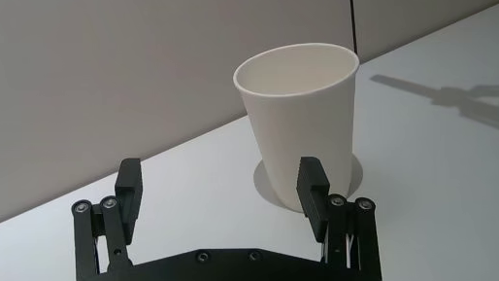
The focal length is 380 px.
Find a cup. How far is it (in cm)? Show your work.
Pixel: (300, 109)
Edge pixels: (256, 141), (353, 106)
Size in pixels = sqrt((353 - 256)**2 + (141 - 106)**2) = 103 px
Real size ~ 7.3 cm
Distance from the camera = focal length * real size / size in pixels = 380 * 7.3 / 103 = 26.9 cm
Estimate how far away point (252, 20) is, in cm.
42.7
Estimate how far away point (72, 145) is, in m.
0.391
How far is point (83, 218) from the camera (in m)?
0.143
